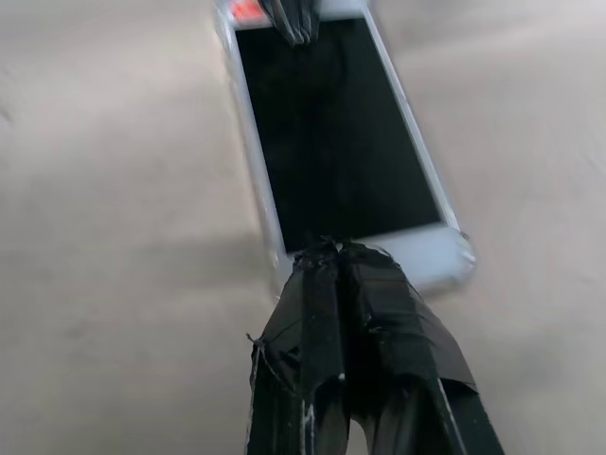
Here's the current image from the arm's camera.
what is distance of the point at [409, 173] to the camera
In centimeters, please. 10.7 cm
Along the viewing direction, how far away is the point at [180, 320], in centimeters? 8.9 cm
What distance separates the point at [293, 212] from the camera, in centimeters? 9.8 cm
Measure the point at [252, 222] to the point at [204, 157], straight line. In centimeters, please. 2.4 cm
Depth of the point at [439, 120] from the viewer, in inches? 4.5 in
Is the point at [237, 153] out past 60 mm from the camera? yes
